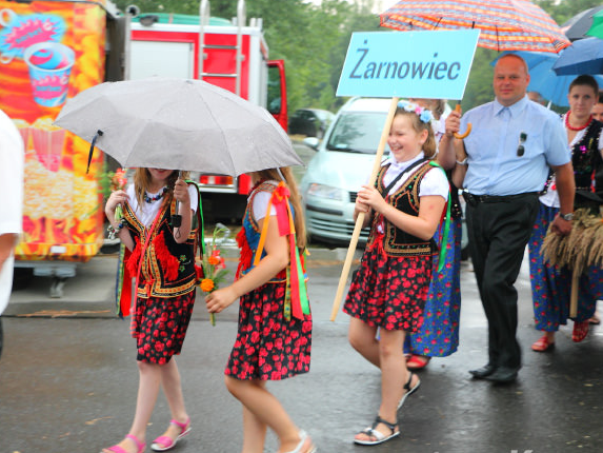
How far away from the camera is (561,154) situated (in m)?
5.23

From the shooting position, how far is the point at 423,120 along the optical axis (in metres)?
4.26

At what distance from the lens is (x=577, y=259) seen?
18.5 feet

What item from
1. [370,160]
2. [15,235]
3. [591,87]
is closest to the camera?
[15,235]

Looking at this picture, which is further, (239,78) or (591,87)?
(239,78)

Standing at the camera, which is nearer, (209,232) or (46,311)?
(46,311)

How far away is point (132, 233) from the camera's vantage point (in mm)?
3953

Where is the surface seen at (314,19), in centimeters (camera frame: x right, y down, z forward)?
(38, -627, 2458)

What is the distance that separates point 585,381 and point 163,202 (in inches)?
128

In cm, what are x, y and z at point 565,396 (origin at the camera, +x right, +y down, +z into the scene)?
(167, 108, 517)

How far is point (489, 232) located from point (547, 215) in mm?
1091

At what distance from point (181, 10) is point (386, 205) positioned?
54.6 ft

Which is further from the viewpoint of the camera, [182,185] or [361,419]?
[361,419]

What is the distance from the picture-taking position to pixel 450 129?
5.13m

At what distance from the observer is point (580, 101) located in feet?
20.6

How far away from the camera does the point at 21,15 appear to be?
268 inches

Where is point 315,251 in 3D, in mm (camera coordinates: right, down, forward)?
(160, 290, 9501)

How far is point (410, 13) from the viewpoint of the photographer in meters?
5.05

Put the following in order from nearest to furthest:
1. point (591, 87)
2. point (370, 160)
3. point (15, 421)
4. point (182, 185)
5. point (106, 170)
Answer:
point (182, 185)
point (15, 421)
point (591, 87)
point (106, 170)
point (370, 160)

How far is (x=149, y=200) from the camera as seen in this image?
152 inches

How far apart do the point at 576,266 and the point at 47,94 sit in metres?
4.49

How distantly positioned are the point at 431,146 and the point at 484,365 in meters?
2.08

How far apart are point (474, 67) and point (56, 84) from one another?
113 feet
